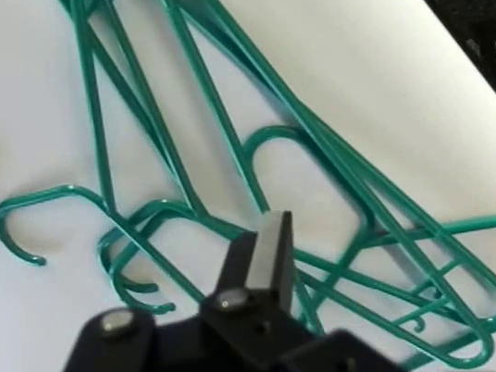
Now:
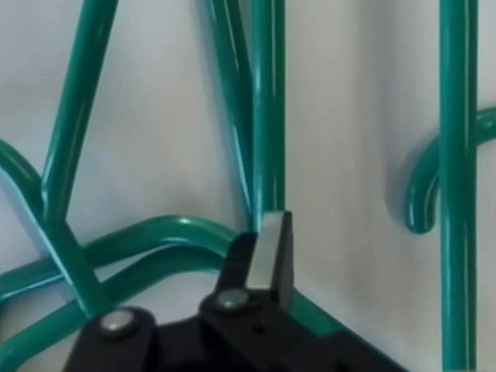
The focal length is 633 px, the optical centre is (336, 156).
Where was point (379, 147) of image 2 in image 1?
[224, 154]
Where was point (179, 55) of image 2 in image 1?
[136, 138]
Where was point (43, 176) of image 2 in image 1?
[101, 196]
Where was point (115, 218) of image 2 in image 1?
[137, 204]
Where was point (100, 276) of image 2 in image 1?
[137, 229]
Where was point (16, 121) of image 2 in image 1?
[87, 179]
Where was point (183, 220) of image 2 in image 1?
[161, 200]
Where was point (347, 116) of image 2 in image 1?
[207, 145]
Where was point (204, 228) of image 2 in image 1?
[169, 201]
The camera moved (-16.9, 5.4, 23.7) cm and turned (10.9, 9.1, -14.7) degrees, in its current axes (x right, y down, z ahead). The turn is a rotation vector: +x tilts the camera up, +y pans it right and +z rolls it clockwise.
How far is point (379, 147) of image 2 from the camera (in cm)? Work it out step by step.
Match in image 1: (224, 154)
Lens distortion: small
With the camera's turn undone = (224, 154) rotated by (-10.9, -9.1, 14.7) degrees = (103, 234)
Shift in x = 103 - 379 = -276 px
Pixels from centre = 103 - 336 = -233 px
Depth = (focal length * move right - pixels from centre * move ahead) / shift = (633 * (-16.9) - (-233) * 23.7) / (-276) = (-10697.7 - (-5522.1)) / (-276) = -5175.6 / (-276) = 18.8 cm
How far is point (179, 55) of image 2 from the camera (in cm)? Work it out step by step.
Match in image 1: (136, 138)
Lens distortion: small
With the camera's turn undone = (136, 138) rotated by (-10.9, -9.1, 14.7) degrees = (14, 193)
Shift in x = 14 - 179 = -165 px
Pixels from centre = 14 - 336 = -322 px
Depth = (focal length * move right - pixels from centre * move ahead) / shift = (633 * (-16.9) - (-322) * 23.7) / (-165) = (-10697.7 - (-7631.4)) / (-165) = -3066.3 / (-165) = 18.6 cm
